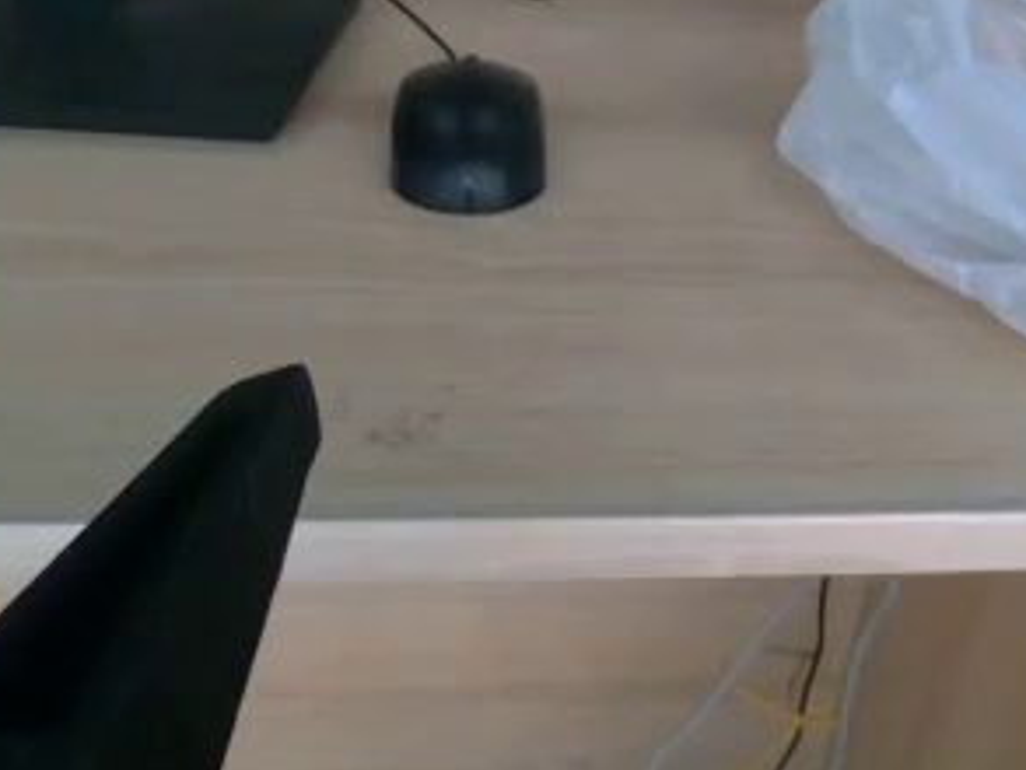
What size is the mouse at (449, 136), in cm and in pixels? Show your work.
Real size ≈ 4.9 cm
Edges: (393, 136), (544, 136)
Apparent size = 544 − 393 = 151 px
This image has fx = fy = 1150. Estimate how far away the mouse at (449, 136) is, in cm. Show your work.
Depth = focal length × real size / apparent size = 1150 × 4.9 / 151 = 37.3 cm
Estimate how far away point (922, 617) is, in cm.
81.9
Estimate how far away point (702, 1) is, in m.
0.568
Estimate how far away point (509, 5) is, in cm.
54.6
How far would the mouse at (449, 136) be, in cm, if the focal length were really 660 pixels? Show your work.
Depth = focal length × real size / apparent size = 660 × 4.9 / 151 = 21.4 cm
